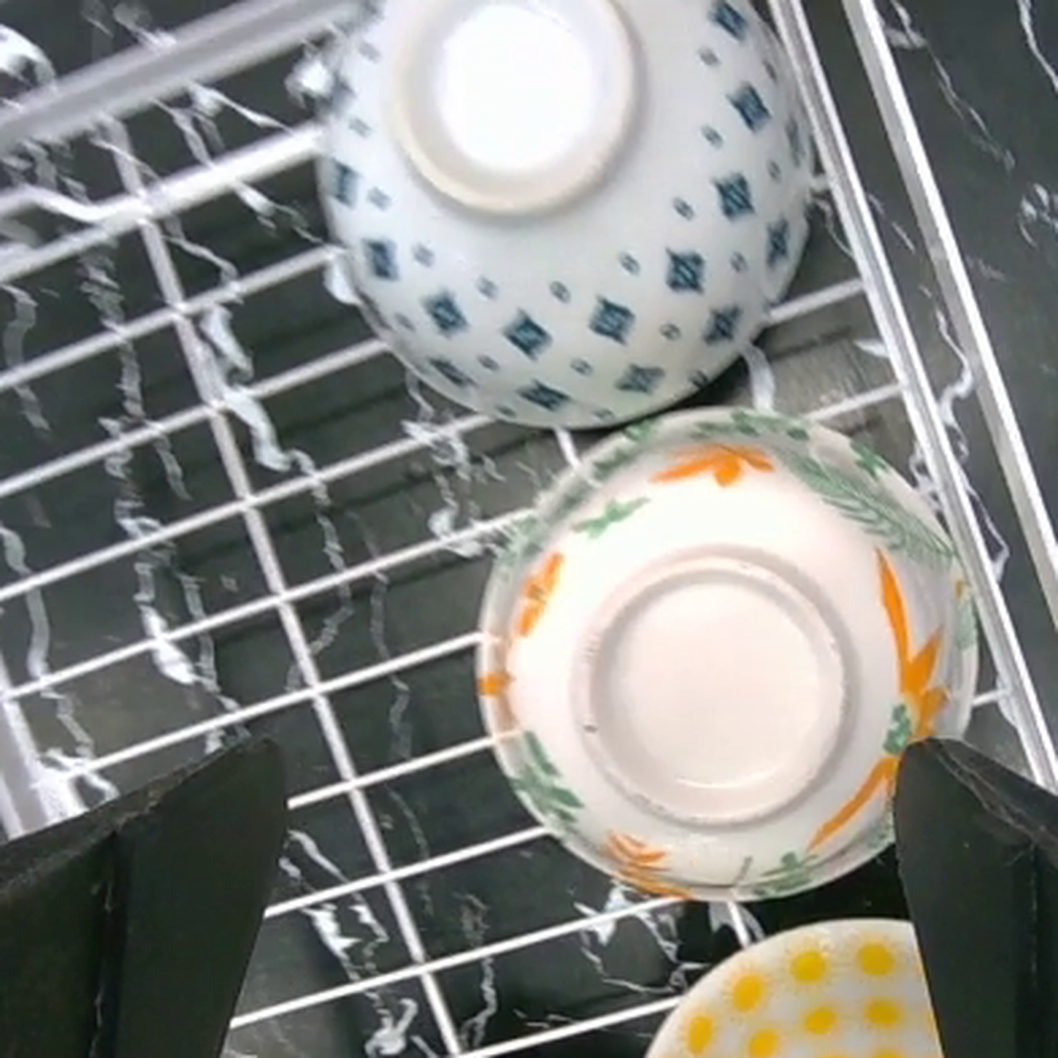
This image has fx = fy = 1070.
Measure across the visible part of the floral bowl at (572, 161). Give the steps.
Real size ~ 10.6 cm
Edge pixels: (326, 202), (807, 202)
Size in pixels = 807 - 326 = 481 px
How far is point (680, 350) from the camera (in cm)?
23.8
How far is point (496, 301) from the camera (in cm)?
22.0
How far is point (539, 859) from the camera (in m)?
0.322
